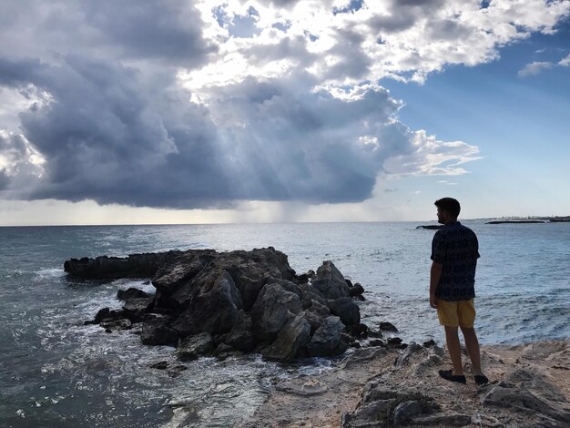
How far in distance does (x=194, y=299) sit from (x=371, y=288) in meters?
16.8

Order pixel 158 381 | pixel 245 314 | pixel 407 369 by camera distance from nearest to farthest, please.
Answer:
pixel 407 369 < pixel 158 381 < pixel 245 314

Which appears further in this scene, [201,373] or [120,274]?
[120,274]

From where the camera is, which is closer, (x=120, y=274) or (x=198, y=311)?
(x=198, y=311)

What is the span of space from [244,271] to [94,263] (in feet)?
89.9

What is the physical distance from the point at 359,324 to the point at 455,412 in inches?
434

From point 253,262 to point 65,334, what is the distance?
29.1 ft

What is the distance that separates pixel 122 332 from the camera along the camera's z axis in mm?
18078

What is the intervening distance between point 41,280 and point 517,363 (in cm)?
3732

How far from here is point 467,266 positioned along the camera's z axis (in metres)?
7.40

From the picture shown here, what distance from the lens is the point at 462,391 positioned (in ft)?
23.8

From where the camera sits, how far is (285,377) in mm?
11828

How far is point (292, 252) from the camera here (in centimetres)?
6944

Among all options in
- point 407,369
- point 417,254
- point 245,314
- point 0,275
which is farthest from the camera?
point 417,254

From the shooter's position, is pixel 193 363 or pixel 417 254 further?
pixel 417 254

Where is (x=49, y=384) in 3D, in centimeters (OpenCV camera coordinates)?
(-656, 476, 1186)

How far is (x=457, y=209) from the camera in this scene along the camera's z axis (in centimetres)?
750

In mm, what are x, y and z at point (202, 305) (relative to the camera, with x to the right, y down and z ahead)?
(-3282, 3645, 16953)

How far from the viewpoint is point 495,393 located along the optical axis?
22.3ft

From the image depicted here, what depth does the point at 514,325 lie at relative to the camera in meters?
18.1

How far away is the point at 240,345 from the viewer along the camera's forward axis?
1459cm

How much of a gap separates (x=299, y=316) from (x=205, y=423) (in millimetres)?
6480

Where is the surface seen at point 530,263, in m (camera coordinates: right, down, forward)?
(24.97, 5.05, 43.31)
